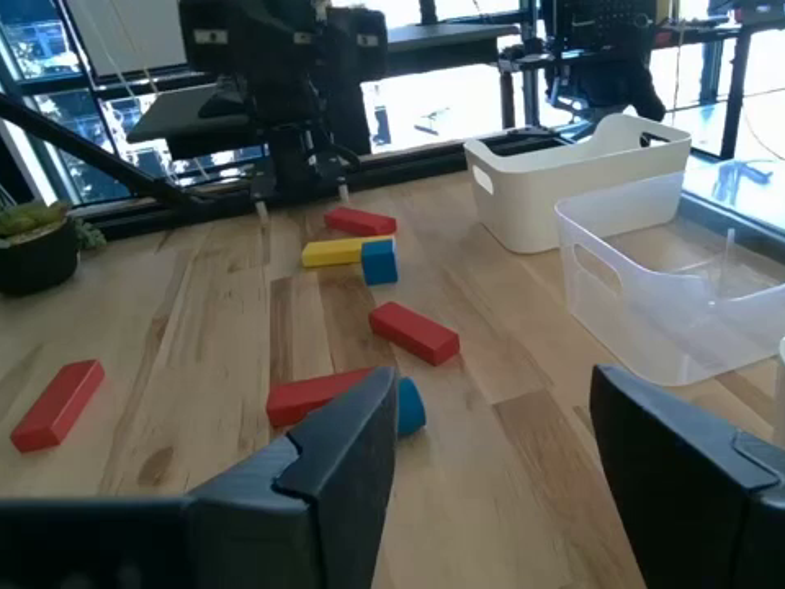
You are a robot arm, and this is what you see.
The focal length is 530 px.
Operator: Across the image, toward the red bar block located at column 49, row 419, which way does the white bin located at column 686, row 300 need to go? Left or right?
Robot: Left.
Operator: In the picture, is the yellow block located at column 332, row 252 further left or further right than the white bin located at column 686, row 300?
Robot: Left.
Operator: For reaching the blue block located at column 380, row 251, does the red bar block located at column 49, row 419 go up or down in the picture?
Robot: Up.
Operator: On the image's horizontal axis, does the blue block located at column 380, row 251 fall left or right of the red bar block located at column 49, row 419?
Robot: Right.
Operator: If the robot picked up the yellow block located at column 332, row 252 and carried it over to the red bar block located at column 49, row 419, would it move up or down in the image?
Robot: Down.
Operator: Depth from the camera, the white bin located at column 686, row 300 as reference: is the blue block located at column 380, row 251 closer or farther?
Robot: Farther.
